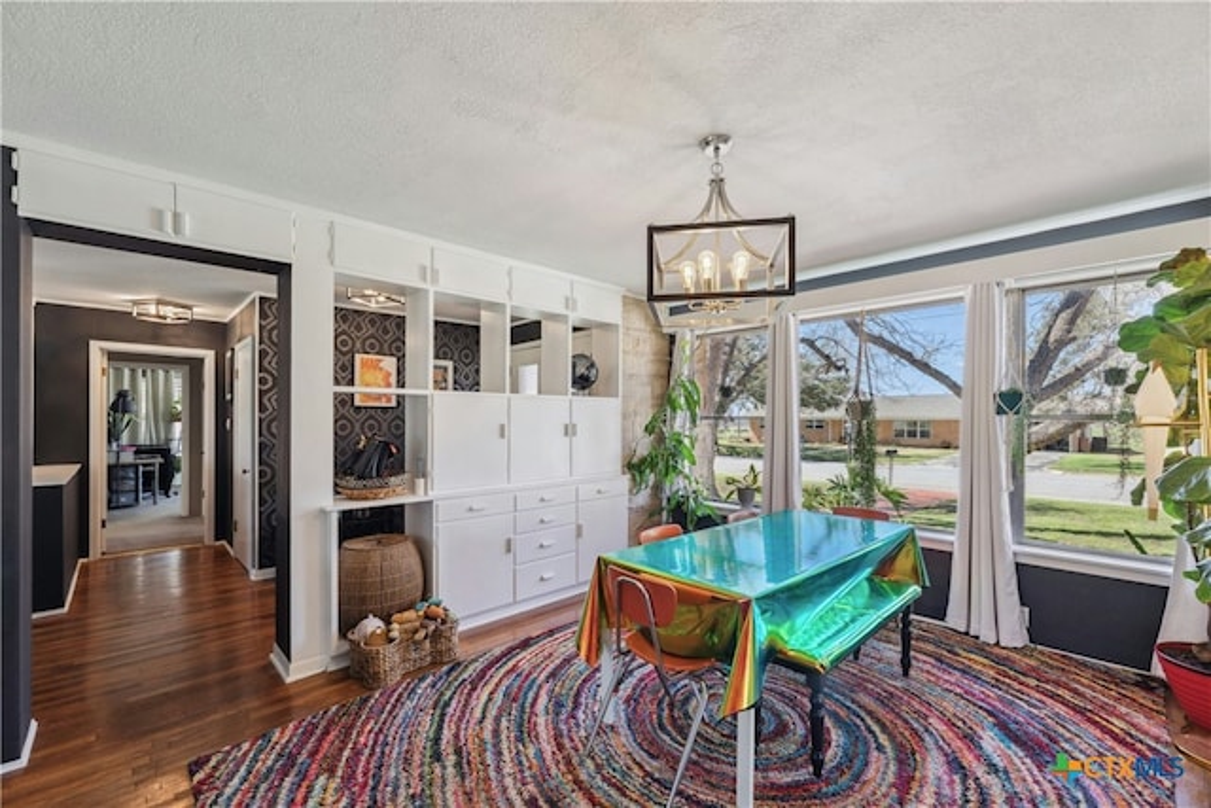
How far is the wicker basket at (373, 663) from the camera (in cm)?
270.1
